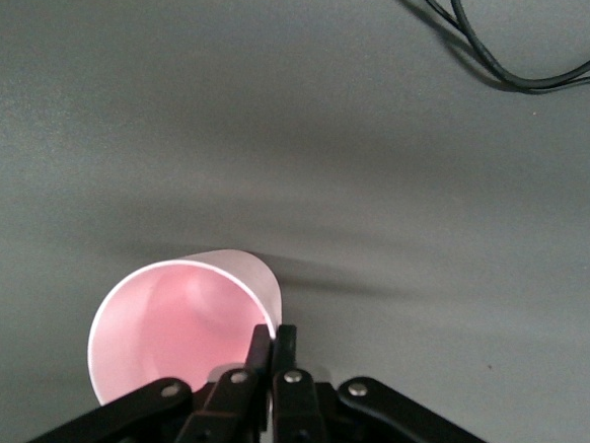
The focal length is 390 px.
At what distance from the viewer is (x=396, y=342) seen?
23.7cm

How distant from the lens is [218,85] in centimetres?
21.9

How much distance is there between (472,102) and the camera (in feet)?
0.727

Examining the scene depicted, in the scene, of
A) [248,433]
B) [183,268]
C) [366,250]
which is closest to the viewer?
[248,433]

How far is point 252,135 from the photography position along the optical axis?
8.75 inches

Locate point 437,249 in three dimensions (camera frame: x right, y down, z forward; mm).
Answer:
(84, 17, 231)

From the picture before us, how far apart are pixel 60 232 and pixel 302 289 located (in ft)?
0.479

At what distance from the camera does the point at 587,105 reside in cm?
22.3

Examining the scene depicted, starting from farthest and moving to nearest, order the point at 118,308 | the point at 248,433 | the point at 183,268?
1. the point at 183,268
2. the point at 118,308
3. the point at 248,433

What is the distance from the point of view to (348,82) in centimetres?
22.0

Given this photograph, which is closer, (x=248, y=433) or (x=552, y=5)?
(x=248, y=433)

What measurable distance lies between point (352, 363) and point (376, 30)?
0.194 metres

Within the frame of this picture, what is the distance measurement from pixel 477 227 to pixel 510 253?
0.084ft

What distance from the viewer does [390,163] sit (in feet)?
0.738

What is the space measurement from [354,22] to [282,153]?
0.272 feet

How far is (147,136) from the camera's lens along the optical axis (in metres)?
0.222

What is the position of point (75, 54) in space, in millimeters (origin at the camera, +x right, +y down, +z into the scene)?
(-123, -94, 216)

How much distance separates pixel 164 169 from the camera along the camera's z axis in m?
0.224

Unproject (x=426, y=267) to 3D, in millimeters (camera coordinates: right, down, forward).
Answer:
(77, 27, 232)

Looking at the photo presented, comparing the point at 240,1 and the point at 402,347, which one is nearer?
the point at 240,1

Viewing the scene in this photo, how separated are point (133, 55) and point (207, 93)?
46mm

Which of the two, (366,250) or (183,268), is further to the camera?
(366,250)

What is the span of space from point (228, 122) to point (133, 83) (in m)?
0.058
